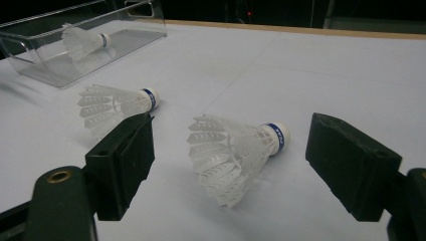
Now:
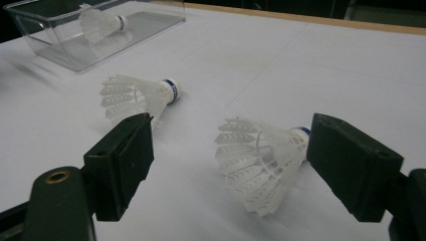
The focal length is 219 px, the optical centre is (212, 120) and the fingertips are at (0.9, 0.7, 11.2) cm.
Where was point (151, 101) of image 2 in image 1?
[129, 110]
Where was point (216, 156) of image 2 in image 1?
[189, 155]
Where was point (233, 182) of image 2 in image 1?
[207, 179]
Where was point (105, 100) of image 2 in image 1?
[84, 111]
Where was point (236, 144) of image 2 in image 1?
[208, 143]
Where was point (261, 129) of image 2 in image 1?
[227, 124]
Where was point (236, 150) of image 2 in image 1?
[209, 149]
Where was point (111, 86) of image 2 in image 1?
[88, 97]
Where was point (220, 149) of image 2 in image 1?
[193, 148]
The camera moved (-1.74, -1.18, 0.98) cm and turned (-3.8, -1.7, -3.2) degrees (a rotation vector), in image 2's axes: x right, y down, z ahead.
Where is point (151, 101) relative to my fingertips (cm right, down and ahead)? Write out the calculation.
In image 1: (129, 110)
Lens distortion: small
With the camera's turn undone = (129, 110) rotated by (3.8, 1.7, 3.2) degrees = (137, 91)
Parallax in x = 137 − 151 = -14 px
Pixels from centre = 137 − 212 = -75 px
Depth = (focal length × move right − pixels from centre × move ahead) / parallax = (219 × (-1.74) − (-75) × 0.98) / (-14) = (-381.06 − (-73.5)) / (-14) = -307.56 / (-14) = 22.0 cm
Right of the camera = (x − centre x) × depth / focal length = (151 − 212) × 22.0 / 219 = -6.1 cm
Down from the camera = (y − centre y) × depth / focal length = (101 − 120) × 22.0 / 219 = -1.9 cm
Offset = (right, down, depth) − fingertips = (-6.1, -1.9, 22.0) − (0.9, 0.7, 11.2) = (-7.0, -2.6, 10.8) cm
Between the fingers? no
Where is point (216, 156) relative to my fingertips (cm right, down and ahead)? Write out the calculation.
In image 1: (189, 155)
Lens distortion: small
With the camera's turn undone = (189, 155) rotated by (3.8, 1.7, 3.2) degrees = (194, 139)
Parallax in x = 194 − 216 = -22 px
Pixels from centre = 194 − 212 = -18 px
Depth = (focal length × move right − pixels from centre × move ahead) / parallax = (219 × (-1.74) − (-18) × 0.98) / (-22) = (-381.06 − (-17.64)) / (-22) = -363.42 / (-22) = 16.5 cm
Right of the camera = (x − centre x) × depth / focal length = (216 − 212) × 16.5 / 219 = 0.3 cm
Down from the camera = (y − centre y) × depth / focal length = (156 − 120) × 16.5 / 219 = 2.7 cm
Offset = (right, down, depth) − fingertips = (0.3, 2.7, 16.5) − (0.9, 0.7, 11.2) = (-0.6, 2.0, 5.3) cm
Between the fingers? no
